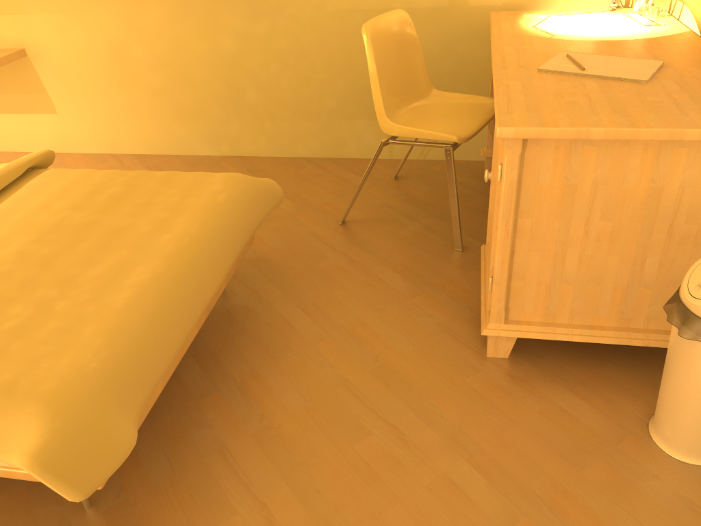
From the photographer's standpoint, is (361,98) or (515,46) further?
(361,98)

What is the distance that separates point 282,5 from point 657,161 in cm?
197

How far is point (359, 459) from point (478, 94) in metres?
1.95

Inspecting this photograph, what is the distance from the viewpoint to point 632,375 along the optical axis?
171 cm

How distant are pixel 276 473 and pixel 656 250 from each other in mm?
1111

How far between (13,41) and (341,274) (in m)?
2.27

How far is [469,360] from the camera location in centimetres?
180

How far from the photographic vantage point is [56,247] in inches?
64.6

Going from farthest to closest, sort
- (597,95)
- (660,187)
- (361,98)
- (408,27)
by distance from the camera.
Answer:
(361,98)
(408,27)
(597,95)
(660,187)

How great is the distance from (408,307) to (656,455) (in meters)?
0.85

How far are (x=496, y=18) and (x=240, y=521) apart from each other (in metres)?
2.06

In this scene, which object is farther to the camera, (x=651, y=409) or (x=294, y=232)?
(x=294, y=232)

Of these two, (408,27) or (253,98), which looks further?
(253,98)

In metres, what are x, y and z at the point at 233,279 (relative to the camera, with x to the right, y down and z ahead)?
(-0.43, 0.06, 2.24)

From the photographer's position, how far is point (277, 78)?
2.99 metres

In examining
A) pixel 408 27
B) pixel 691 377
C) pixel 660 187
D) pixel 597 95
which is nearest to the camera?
pixel 691 377

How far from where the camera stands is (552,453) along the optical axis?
1501 millimetres

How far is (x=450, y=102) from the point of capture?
2512 mm

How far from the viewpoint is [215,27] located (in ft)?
9.55

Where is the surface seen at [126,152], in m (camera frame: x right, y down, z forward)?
(-1.25, -0.61, 3.37)

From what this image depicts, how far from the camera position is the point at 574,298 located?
167 centimetres

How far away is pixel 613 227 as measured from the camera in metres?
1.54

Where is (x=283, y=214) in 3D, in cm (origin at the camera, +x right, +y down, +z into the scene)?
(-29, -21, 266)
